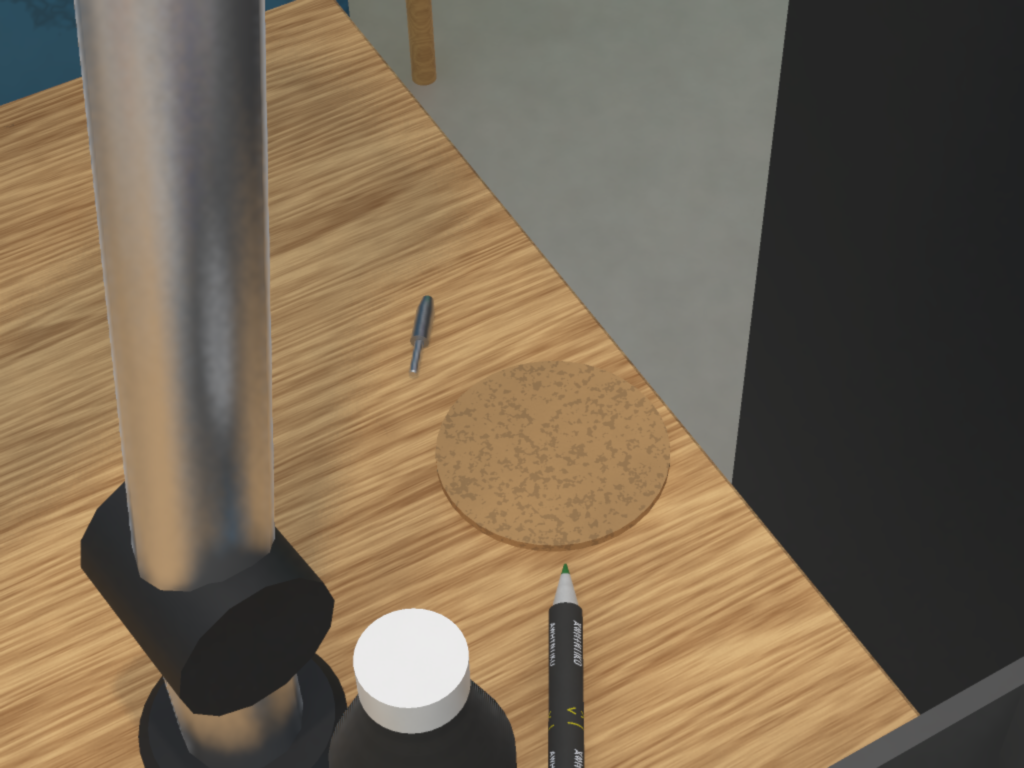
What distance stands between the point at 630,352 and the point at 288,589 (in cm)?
126.4

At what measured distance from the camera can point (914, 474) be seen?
1.239 metres

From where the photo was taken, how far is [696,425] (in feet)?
5.610

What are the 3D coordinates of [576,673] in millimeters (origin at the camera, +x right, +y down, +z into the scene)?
(23, 103, 644)

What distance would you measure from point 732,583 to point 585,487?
0.069 metres

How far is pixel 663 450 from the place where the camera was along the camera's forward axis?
71.8 centimetres

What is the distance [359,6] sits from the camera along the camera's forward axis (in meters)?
2.131

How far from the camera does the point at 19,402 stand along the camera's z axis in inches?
29.39

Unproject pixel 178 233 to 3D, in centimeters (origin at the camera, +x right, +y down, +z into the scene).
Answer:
(-7.8, -3.5, 42.3)

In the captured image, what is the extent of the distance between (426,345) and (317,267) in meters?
0.069

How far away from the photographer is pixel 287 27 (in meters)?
0.902

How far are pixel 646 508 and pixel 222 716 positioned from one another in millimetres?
203

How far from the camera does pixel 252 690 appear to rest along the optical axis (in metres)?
0.545

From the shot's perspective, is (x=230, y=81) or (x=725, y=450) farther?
(x=725, y=450)

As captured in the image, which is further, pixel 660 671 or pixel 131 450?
pixel 660 671

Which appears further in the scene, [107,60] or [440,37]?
[440,37]

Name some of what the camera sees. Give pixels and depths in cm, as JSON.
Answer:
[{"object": "coaster", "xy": [553, 456], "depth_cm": 71.7}]

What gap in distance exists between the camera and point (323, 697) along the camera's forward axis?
2.011 feet
